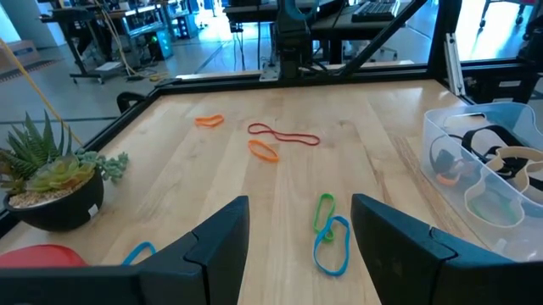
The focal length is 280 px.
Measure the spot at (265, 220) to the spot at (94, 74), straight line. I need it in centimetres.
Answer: 433.8
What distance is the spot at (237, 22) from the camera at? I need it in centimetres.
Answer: 124.3
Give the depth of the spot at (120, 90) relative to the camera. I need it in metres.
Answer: 3.479
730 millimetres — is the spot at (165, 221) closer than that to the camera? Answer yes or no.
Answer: yes
